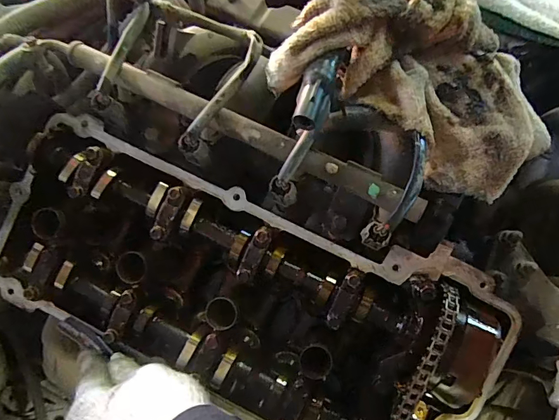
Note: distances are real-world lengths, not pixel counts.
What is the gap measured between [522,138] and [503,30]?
0.228m

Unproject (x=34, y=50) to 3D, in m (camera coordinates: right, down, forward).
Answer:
(-0.200, -0.129, 0.355)

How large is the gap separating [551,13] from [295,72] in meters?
0.318

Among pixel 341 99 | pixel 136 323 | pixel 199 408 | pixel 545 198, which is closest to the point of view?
pixel 199 408

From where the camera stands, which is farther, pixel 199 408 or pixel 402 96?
pixel 402 96

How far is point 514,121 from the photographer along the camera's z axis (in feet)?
0.961

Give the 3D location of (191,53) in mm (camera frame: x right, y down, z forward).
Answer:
(-82, -146, 397)

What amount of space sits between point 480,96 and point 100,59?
0.311 meters

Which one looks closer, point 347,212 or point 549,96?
point 347,212

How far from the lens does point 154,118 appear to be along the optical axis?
37.5 cm

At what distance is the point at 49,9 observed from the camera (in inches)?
15.71

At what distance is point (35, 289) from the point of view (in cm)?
36.3

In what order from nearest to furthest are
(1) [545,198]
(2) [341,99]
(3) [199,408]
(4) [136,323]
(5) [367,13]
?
(3) [199,408]
(5) [367,13]
(2) [341,99]
(4) [136,323]
(1) [545,198]

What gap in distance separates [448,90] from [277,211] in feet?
0.560

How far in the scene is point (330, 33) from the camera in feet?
0.940

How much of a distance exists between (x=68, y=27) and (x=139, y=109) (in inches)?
5.06

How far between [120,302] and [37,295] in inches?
3.19

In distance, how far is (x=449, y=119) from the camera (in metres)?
0.298

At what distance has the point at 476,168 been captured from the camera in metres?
0.288

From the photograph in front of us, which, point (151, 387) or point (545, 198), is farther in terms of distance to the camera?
point (545, 198)

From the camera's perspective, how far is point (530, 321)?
34.1 cm

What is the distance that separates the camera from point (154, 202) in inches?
14.20

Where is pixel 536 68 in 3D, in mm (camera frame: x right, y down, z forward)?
(326, -178, 495)
